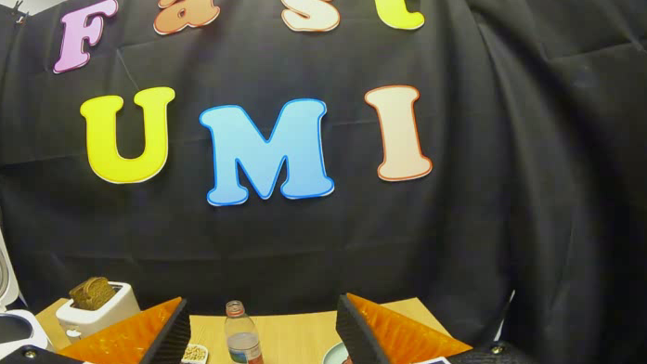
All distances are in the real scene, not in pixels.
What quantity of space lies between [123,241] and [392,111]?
0.90m

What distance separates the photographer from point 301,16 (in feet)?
2.65

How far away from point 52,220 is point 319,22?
113.3 centimetres

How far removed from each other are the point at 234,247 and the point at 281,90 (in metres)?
0.51

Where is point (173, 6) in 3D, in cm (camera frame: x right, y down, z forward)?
(-45.4, -66.0, 72.2)

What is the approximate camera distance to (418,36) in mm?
865

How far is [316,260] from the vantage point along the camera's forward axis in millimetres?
806

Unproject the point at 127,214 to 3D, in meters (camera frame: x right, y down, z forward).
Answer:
(-0.552, 0.110, 0.716)

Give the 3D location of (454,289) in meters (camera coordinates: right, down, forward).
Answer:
(0.430, 0.374, 0.823)

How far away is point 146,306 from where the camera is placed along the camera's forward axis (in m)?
0.73

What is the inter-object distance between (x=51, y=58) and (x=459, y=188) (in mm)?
1449

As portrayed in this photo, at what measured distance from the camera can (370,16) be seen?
84.4 centimetres

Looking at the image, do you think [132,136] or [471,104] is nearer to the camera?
[132,136]

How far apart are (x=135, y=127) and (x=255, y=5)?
1.904 ft

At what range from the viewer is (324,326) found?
65.1 centimetres

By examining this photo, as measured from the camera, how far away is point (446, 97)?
858 millimetres

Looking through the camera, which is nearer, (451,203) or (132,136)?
(132,136)

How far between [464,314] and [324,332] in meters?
0.49

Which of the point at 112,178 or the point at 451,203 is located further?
the point at 451,203

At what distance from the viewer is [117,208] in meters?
0.71

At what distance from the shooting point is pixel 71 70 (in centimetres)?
65.4
